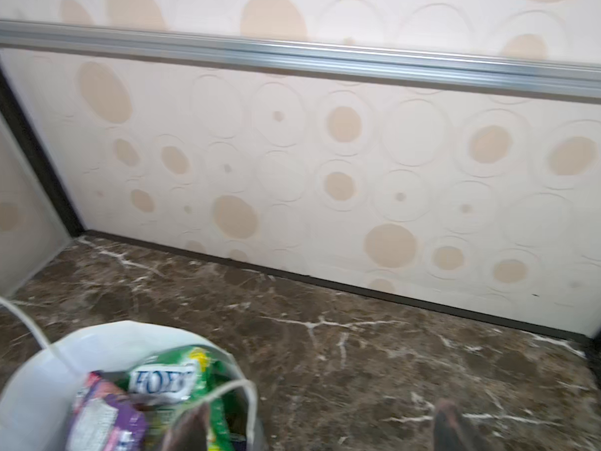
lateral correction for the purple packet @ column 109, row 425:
Left
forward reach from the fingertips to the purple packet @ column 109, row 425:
0.12 metres
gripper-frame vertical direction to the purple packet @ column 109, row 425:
Down
